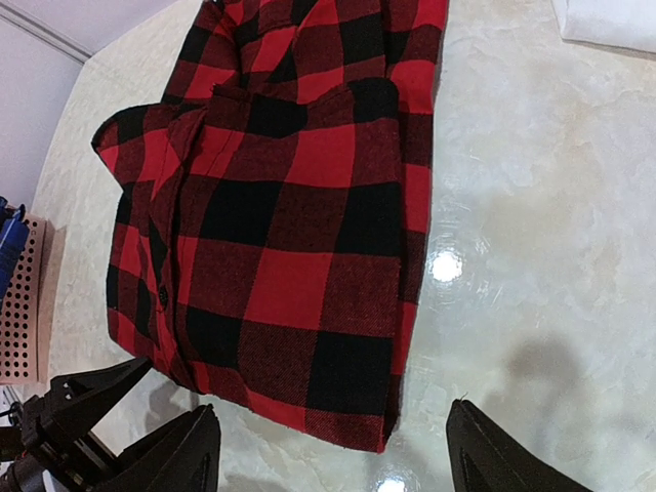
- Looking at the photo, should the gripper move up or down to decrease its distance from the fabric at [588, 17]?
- up
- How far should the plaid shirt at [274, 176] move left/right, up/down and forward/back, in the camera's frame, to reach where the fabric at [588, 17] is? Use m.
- right: 0.196 metres, up: 0.103 metres, back: 0.058 metres
